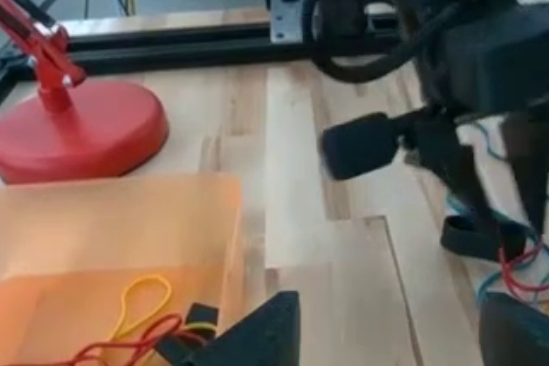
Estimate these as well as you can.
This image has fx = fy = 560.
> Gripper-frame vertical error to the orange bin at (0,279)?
down by 106 millimetres
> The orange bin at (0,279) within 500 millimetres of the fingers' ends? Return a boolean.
true
